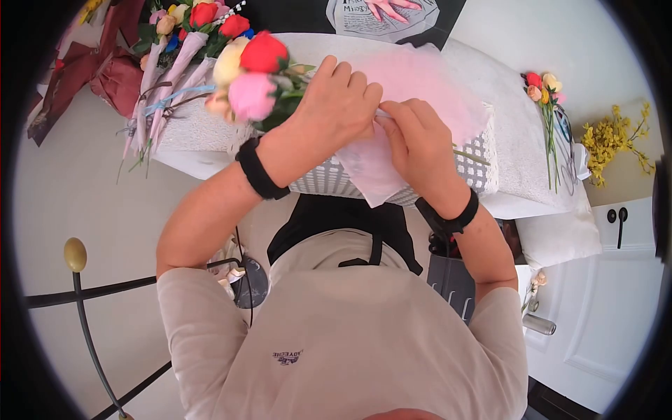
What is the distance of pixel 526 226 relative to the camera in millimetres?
754

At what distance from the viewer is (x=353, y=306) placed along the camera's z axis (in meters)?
0.310

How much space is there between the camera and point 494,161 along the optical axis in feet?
1.065

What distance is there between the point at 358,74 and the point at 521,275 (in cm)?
101.7

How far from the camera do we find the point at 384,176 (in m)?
0.301

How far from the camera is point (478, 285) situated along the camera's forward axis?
33.1 centimetres

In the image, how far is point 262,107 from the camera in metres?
0.201

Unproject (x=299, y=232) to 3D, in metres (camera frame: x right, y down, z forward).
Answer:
(-0.118, 0.062, 0.570)

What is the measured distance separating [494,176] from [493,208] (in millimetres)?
263

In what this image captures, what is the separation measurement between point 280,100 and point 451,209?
256mm

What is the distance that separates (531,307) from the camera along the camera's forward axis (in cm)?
63.9

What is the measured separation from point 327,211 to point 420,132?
1.340ft

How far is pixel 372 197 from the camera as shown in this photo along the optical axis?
285mm

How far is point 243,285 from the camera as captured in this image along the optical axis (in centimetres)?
116.2

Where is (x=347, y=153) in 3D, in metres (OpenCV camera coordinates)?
(0.005, -0.080, 0.302)

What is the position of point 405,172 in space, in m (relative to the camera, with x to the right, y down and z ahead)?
(0.075, -0.044, 0.248)
